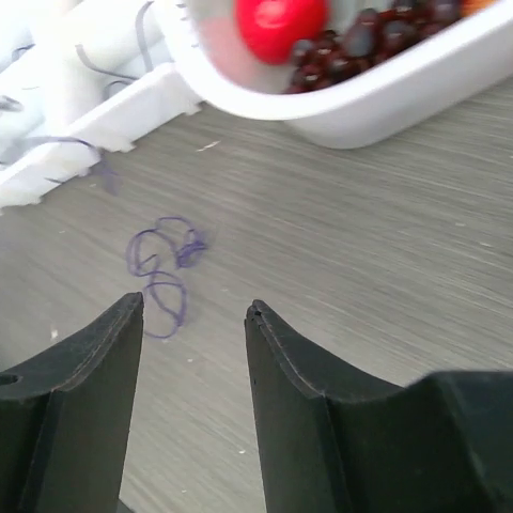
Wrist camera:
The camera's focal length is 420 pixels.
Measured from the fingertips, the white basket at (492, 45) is 20.4 cm away.
